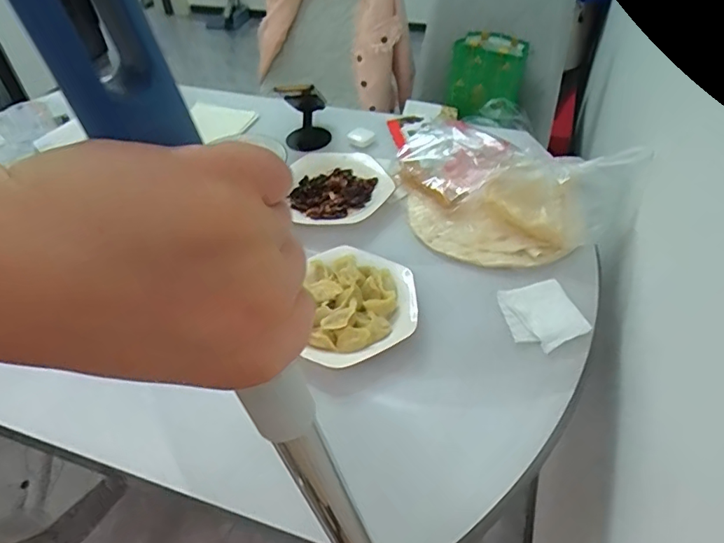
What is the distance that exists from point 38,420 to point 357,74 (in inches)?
47.09

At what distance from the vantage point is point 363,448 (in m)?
0.589

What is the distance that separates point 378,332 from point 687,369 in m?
0.368

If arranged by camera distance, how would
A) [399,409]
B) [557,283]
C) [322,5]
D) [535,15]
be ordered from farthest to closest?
1. [322,5]
2. [535,15]
3. [557,283]
4. [399,409]

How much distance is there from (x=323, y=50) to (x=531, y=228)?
1.126 metres

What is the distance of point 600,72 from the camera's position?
1.923m

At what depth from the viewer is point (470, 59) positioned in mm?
1372

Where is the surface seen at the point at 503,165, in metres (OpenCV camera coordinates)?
(0.225, -0.169, 0.839)

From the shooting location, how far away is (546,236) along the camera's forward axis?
0.763 meters

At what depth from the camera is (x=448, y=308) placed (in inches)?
28.89

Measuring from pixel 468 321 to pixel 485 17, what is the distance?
1110 millimetres

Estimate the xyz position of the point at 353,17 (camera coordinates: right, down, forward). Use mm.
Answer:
(-24, -748, 1546)

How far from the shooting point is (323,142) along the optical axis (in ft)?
3.441

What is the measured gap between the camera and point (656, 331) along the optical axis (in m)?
0.674

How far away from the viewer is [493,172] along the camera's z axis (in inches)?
32.90

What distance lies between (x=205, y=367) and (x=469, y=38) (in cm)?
148.1

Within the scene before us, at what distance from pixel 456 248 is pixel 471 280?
0.194 ft

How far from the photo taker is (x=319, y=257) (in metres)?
0.754

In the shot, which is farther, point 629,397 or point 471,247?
point 471,247

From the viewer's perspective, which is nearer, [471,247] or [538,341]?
[538,341]

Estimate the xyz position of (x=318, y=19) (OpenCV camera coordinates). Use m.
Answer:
(-0.131, -0.768, 1.605)

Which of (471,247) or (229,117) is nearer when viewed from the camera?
(471,247)

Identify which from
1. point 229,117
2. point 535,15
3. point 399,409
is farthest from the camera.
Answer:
point 535,15
